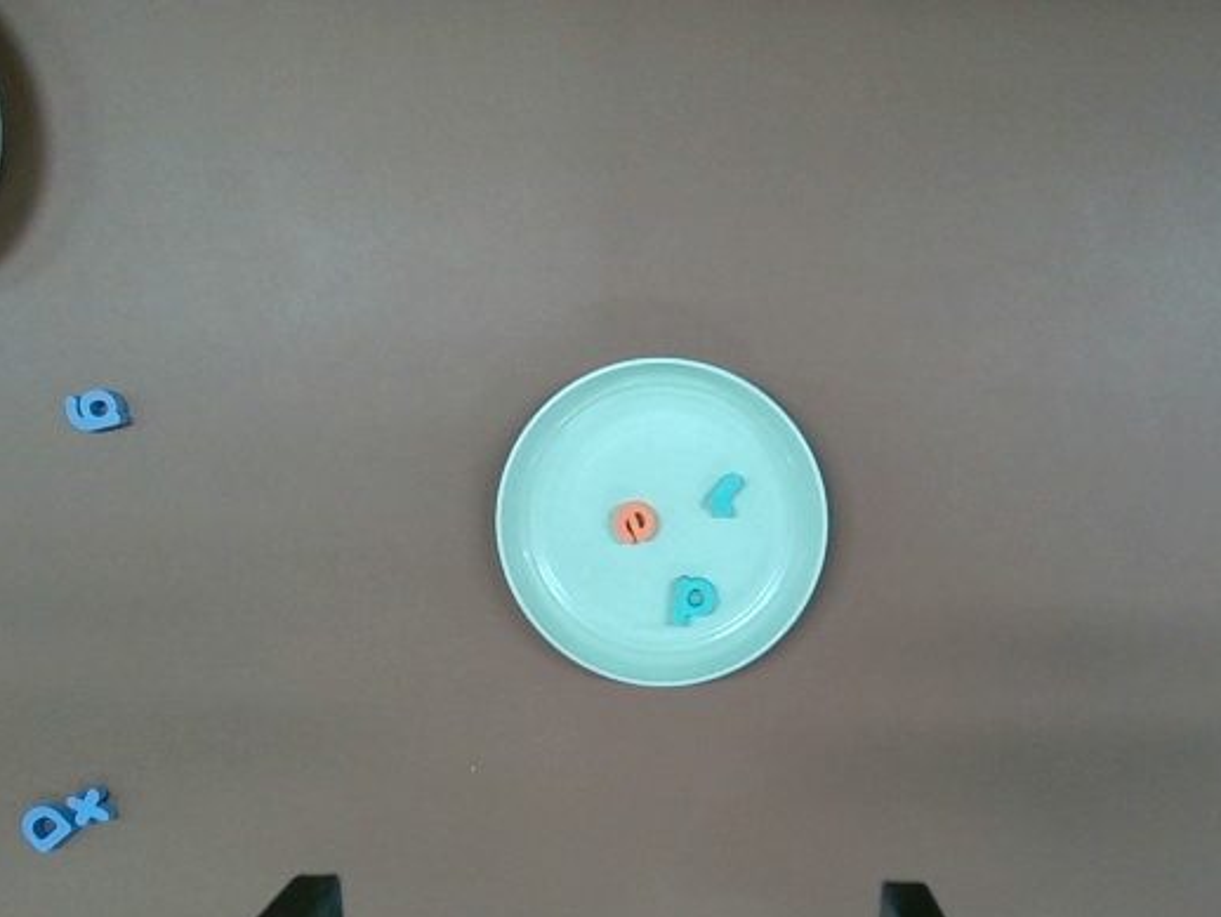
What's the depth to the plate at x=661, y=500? approx. 56.4 centimeters
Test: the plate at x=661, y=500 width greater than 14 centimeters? yes
